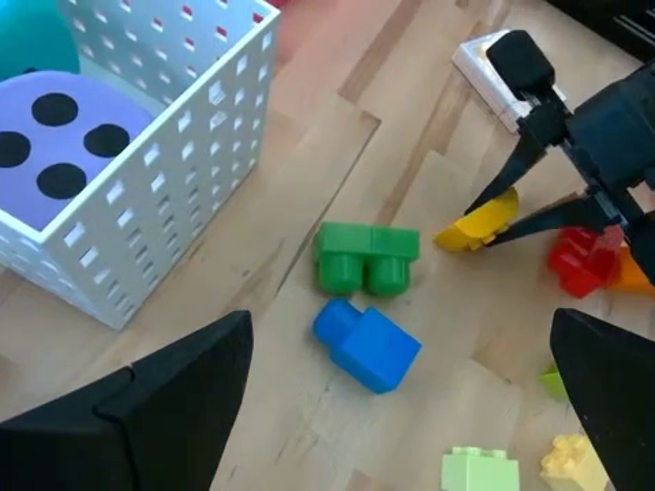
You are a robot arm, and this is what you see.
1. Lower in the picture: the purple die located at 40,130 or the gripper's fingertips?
In the picture, the gripper's fingertips appear lower than the purple die located at 40,130.
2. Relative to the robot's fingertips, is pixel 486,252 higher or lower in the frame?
Pixel 486,252 is higher in the frame.
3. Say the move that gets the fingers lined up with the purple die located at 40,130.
14.8 cm left and 4.0 cm up in the tool frame.
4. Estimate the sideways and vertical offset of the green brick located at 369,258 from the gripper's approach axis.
Aligning the claw with the green brick located at 369,258 in gripper coordinates takes 0.8 cm left and 4.3 cm down.
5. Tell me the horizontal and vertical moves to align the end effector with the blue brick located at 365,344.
About 1.1 cm left and 7.8 cm down.
